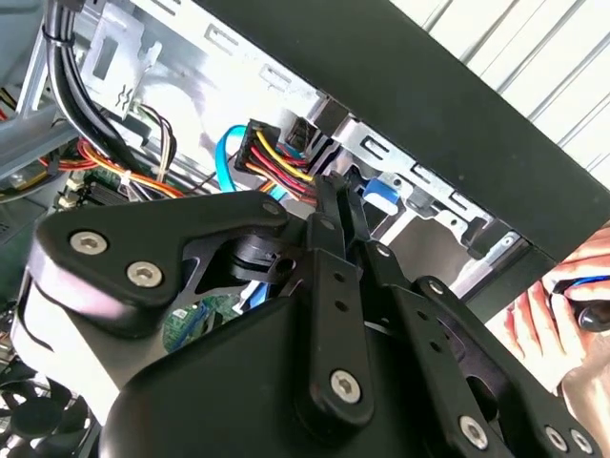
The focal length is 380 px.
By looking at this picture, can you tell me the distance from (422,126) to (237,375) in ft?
0.37

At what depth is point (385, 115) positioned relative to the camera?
138 millimetres

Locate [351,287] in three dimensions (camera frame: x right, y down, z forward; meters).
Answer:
(0.012, 0.015, 0.093)

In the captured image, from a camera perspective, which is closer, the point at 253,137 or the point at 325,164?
the point at 253,137

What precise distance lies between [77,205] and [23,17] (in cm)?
13.9

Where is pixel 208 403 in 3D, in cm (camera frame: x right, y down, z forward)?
(-1.5, 2.7, 5.8)

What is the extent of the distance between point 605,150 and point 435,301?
1.069ft

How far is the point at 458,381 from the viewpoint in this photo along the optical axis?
0.252ft

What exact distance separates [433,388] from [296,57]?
0.358 feet

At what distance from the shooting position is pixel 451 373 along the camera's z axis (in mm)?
78

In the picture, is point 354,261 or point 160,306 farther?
point 354,261

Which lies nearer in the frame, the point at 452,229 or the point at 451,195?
the point at 451,195

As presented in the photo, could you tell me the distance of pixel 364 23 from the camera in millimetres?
124

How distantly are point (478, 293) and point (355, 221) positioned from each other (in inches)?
3.13

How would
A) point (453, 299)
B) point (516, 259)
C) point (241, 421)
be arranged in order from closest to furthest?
point (241, 421)
point (453, 299)
point (516, 259)

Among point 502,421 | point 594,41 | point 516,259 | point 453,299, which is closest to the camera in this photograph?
point 502,421

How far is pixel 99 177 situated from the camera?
0.32m

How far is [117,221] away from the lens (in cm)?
8.0

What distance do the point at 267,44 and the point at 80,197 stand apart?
0.26m

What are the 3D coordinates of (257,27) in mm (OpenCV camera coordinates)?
(-15, -66, 124)

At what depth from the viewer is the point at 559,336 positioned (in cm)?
38.4

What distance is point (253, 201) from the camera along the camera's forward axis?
113 millimetres

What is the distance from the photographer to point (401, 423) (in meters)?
0.07
